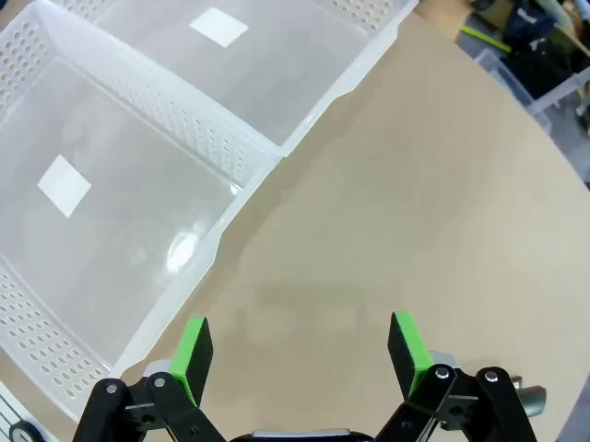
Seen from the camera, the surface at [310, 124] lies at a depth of 8.0 inches.
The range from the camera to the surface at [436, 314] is 10.8 inches.
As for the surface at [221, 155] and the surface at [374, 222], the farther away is the surface at [374, 222].
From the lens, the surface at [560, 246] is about 12.3 inches away.
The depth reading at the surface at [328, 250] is 10.6 inches.
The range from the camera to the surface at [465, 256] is 11.3 inches.
